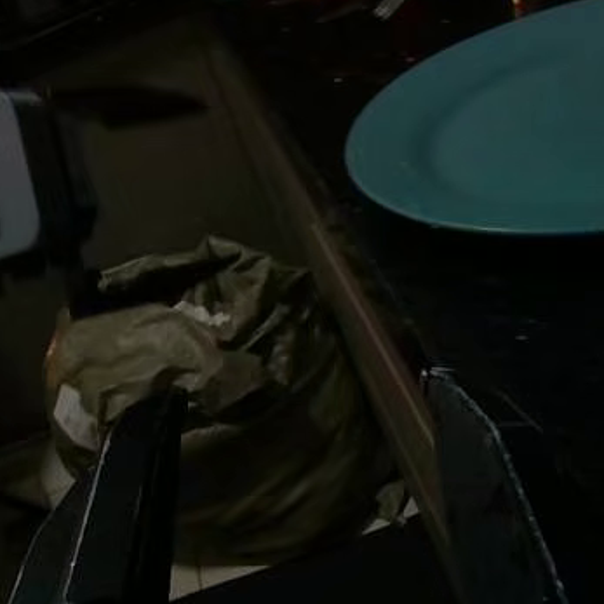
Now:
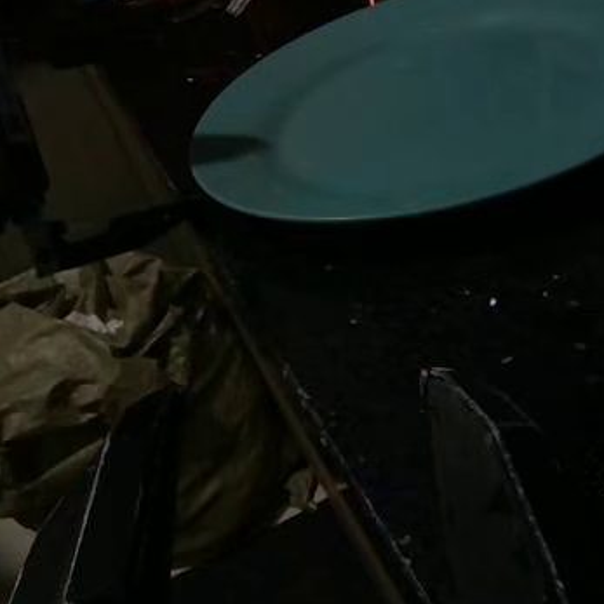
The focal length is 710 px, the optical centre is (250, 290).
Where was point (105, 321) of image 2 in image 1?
[212, 313]
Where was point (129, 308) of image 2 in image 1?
[237, 303]
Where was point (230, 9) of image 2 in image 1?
[378, 11]
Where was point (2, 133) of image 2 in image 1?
moved
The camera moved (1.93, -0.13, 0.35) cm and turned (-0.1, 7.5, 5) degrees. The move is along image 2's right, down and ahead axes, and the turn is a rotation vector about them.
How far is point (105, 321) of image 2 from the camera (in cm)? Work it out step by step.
Same point in image 1: (212, 313)
Lens distortion: small
Without the rotation = (212, 313) rotated by (0.1, -7.5, -5) degrees = (120, 319)
Parallax in x = 120 - 105 = 15 px
Pixels from centre = 120 - 250 = -130 px
Depth = (focal length · move right - pixels from centre · move ahead) / parallax = (710 · 1.93 - (-130) · 0.35) / 15 = (1370.3 - (-45.5)) / 15 = 1415.8 / 15 = 94.4 cm
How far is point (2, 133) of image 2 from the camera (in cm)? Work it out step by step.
Same point in image 1: it moved, so can't triangulate
Estimated depth ≈ 23.9 cm
